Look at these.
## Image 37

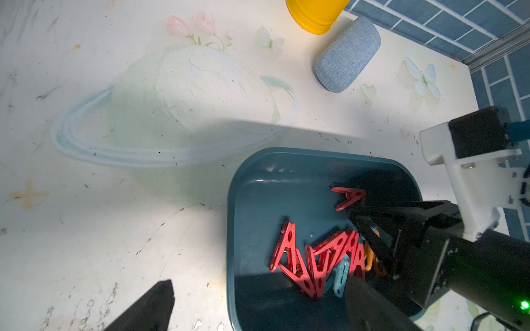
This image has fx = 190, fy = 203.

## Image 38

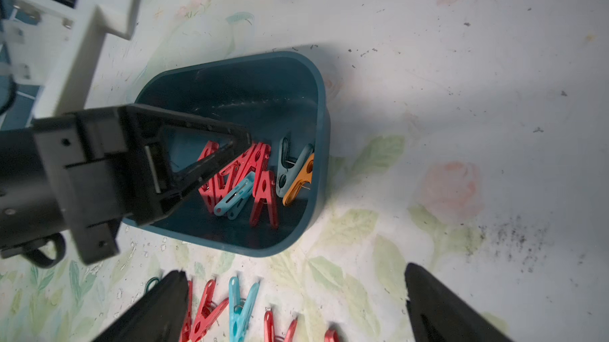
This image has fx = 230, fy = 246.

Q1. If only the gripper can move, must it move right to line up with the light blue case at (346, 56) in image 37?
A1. Yes.

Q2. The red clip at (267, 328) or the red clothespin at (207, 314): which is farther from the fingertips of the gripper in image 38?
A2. red clothespin

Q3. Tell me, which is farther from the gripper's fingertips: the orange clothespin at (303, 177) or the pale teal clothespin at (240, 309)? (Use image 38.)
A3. pale teal clothespin

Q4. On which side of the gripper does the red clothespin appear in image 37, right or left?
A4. right

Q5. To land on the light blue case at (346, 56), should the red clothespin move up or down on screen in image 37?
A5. up

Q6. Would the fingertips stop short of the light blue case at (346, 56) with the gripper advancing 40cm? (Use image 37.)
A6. No.

